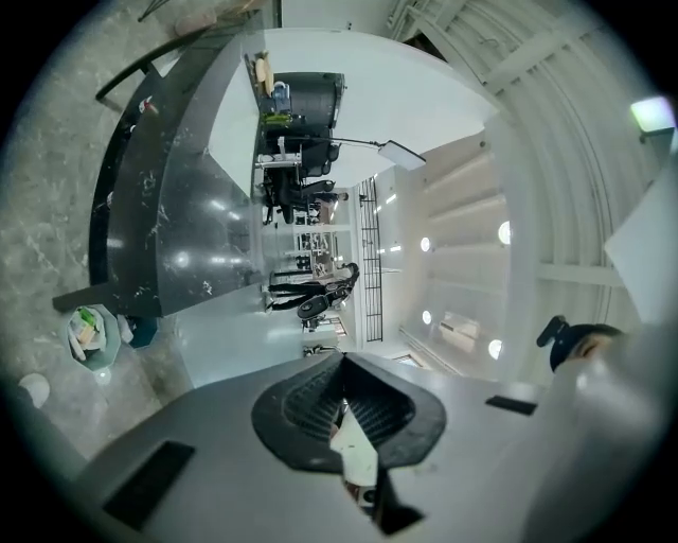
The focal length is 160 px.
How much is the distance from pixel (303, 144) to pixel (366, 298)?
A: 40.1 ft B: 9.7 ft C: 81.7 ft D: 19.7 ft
D
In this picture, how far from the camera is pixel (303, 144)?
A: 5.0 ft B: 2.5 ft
A
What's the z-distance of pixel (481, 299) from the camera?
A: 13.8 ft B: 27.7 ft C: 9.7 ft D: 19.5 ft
A
